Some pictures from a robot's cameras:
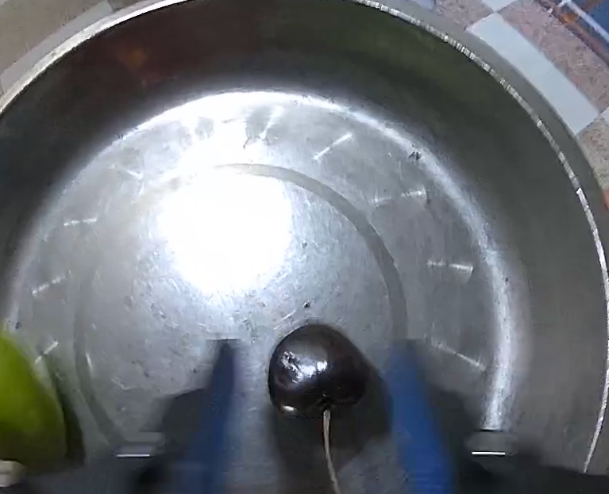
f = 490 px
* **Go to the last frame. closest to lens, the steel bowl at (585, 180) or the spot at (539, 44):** steel bowl at (585, 180)
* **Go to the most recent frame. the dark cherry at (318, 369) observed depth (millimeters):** 124
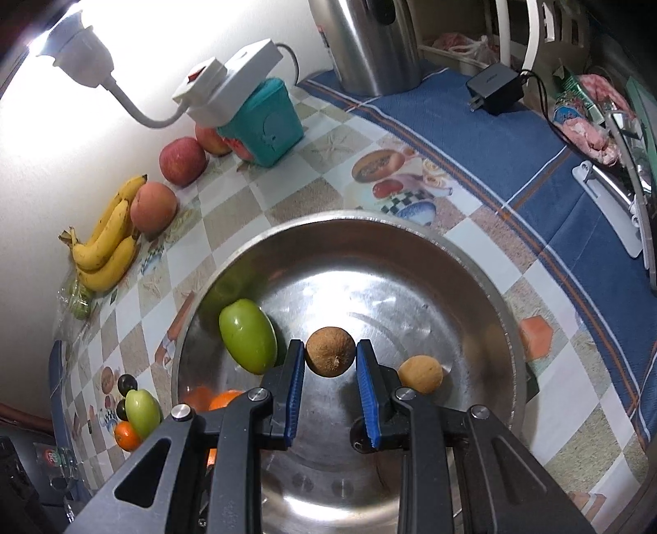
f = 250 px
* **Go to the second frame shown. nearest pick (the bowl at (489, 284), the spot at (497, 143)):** bowl at (489, 284)
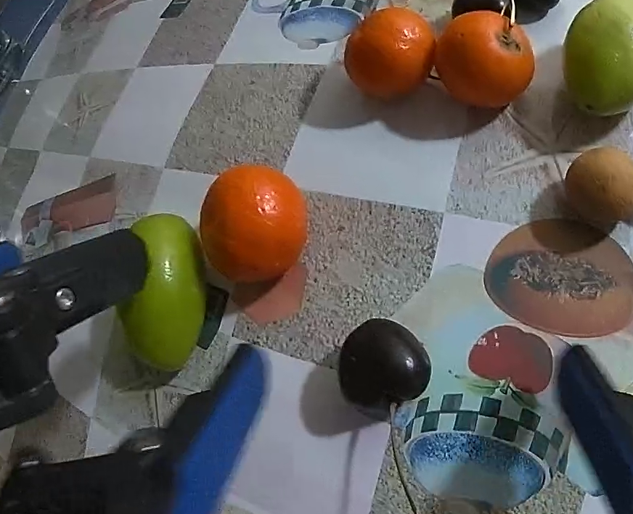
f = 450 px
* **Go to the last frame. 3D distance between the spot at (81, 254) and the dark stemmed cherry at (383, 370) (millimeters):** 88
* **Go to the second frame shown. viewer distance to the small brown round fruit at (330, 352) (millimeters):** 112
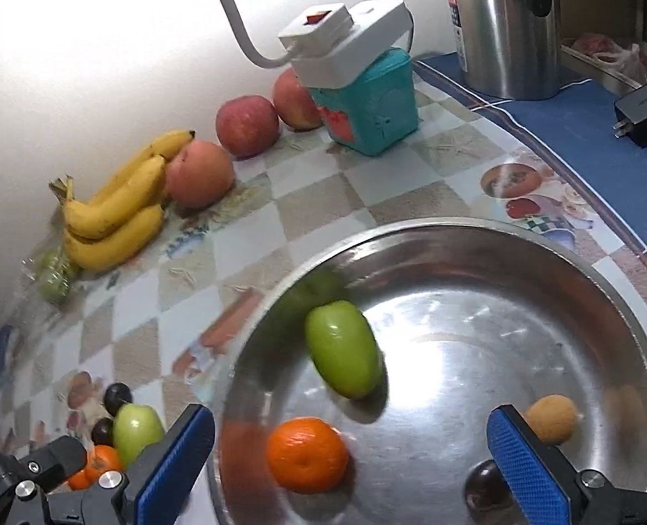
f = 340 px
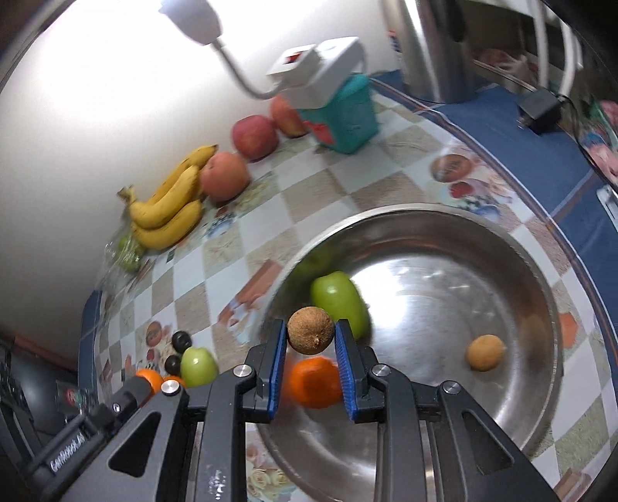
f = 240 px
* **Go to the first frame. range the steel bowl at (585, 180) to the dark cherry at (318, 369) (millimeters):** 90
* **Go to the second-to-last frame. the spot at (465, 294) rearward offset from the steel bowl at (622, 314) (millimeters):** 70
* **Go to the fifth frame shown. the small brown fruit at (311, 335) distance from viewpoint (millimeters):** 112
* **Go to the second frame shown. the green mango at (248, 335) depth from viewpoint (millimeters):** 153
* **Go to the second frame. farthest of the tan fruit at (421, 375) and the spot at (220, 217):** spot at (220, 217)
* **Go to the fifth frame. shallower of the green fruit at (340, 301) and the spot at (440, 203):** green fruit at (340, 301)
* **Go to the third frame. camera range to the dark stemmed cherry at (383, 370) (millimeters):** 120
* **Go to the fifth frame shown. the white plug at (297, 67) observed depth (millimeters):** 152
